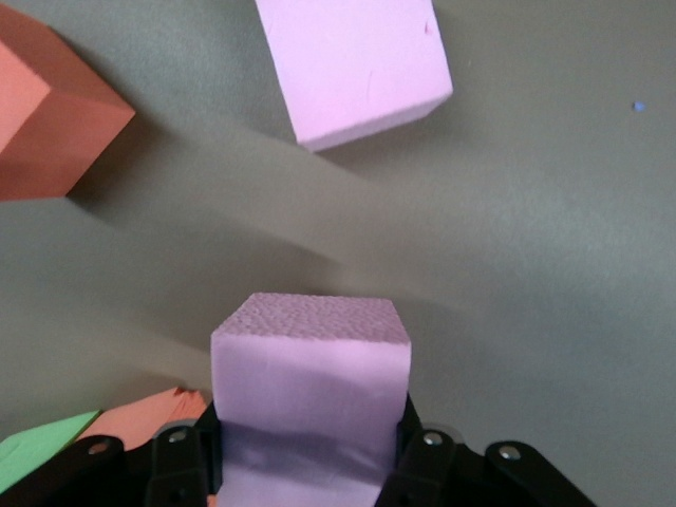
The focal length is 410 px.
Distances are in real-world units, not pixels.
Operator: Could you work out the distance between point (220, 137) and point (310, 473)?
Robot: Close to 6.4 inches.
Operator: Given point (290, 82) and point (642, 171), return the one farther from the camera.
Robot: Point (642, 171) is further away.
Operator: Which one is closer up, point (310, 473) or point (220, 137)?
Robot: Point (310, 473) is nearer the lens.
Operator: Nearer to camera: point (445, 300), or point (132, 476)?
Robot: Point (132, 476), it seems.
